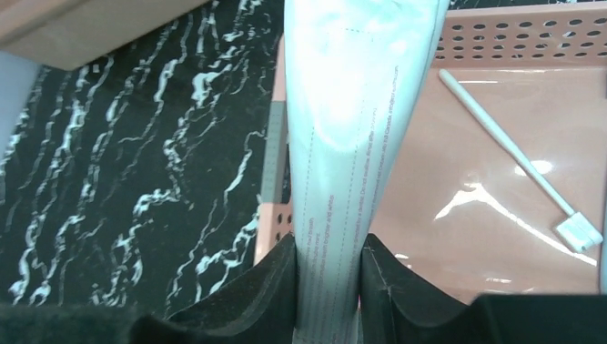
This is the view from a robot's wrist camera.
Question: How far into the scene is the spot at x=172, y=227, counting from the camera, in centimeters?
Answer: 44.0 cm.

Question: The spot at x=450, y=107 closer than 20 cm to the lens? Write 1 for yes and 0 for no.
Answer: 0

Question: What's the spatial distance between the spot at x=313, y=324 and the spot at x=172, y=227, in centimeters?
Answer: 34.1 cm.

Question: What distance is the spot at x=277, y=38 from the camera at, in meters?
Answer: 0.418 m.

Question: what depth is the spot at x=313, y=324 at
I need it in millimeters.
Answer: 132 mm.

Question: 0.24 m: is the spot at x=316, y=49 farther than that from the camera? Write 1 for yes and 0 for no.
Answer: 0

